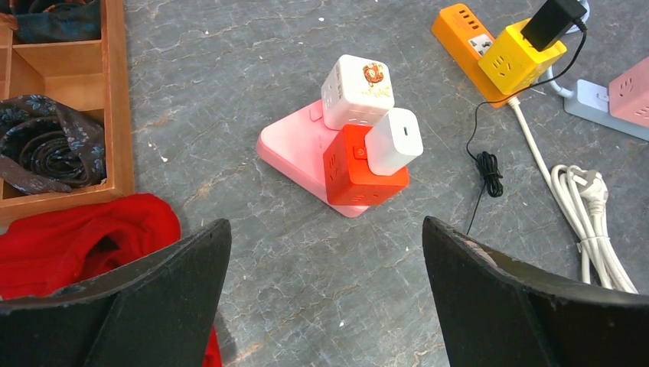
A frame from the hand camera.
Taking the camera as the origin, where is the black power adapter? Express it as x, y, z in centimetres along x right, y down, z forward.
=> [23.9, -17.1, 35.9]
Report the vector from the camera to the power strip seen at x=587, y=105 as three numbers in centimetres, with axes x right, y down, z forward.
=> [35.2, -10.8, 44.7]
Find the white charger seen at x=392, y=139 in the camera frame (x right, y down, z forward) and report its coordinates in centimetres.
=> [4.9, -3.5, 25.5]
